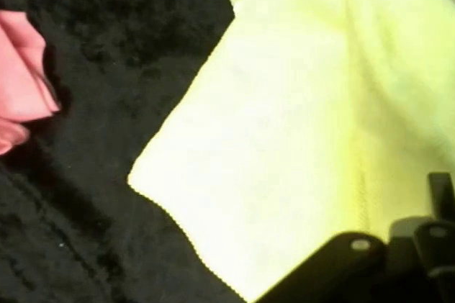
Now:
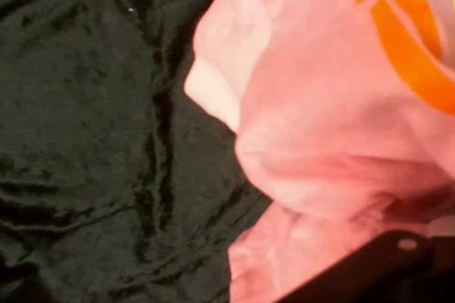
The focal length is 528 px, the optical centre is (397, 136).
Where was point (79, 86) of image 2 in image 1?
out of view
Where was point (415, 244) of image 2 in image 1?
on the gripper
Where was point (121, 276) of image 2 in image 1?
out of view
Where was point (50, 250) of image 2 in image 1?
out of view
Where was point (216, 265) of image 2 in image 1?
out of view
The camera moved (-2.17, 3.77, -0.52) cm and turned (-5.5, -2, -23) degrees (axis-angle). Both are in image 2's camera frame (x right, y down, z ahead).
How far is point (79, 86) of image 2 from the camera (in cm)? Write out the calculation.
Match in image 1: out of view, so can't triangulate
Depth by eye ~ 36.2 cm
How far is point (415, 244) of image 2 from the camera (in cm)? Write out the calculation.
Match in image 1: it moves with the camera, so can't triangulate
Depth by eye ~ 12.0 cm
